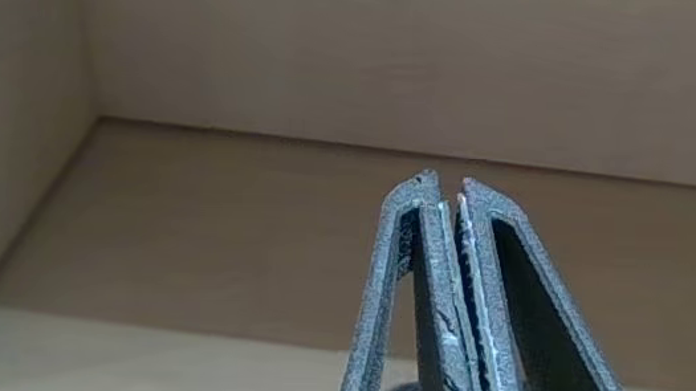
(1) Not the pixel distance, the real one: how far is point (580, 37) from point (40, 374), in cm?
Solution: Approximately 76.4 cm
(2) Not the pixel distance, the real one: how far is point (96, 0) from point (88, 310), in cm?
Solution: Approximately 44.2 cm
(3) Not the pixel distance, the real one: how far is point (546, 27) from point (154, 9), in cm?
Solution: Approximately 52.4 cm
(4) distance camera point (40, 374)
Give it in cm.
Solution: Approximately 92.2 cm
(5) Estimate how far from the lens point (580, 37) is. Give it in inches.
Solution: Approximately 43.2 in
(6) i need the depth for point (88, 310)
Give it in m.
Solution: Approximately 0.995 m
